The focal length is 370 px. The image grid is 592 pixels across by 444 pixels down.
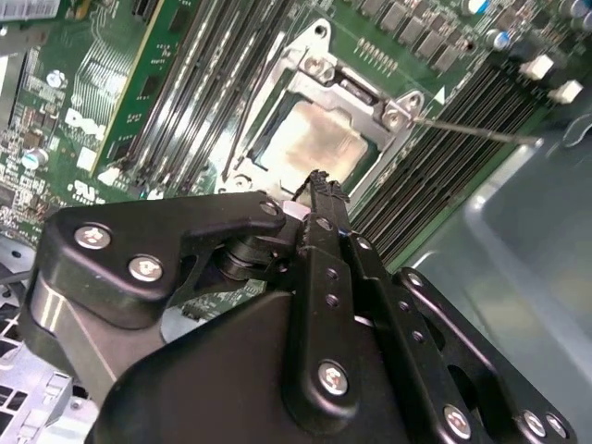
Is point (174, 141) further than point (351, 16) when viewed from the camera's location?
Yes

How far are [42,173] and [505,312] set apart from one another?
0.239 meters

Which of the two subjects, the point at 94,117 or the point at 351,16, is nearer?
the point at 351,16

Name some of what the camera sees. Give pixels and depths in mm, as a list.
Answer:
- cpu (314,144): 181 mm

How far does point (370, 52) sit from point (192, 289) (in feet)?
0.435

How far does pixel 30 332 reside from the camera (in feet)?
0.244

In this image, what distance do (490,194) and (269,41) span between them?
141 millimetres

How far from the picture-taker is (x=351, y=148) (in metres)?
0.183

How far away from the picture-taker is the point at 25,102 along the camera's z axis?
6.89 inches

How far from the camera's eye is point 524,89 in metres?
0.171

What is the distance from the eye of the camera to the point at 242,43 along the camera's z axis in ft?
0.531

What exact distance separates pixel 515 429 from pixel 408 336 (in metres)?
0.028

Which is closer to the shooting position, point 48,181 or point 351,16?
point 351,16

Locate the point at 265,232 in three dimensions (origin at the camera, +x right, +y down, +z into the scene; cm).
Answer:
(-0.8, 0.4, 11.0)

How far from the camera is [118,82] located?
0.562 feet

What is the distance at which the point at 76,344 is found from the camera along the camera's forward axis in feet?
0.215

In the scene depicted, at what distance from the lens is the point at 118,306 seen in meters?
0.065

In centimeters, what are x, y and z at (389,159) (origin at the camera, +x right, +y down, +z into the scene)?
(5.0, -3.2, 19.2)
